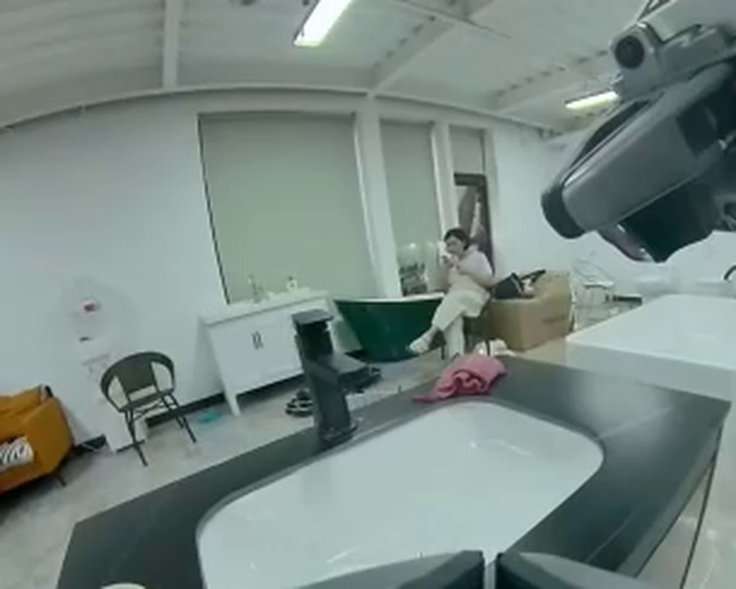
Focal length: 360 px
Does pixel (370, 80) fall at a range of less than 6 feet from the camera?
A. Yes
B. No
B
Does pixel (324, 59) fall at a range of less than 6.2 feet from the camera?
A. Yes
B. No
B
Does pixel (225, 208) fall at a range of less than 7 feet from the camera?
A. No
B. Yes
A
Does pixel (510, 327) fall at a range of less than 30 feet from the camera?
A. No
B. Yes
B
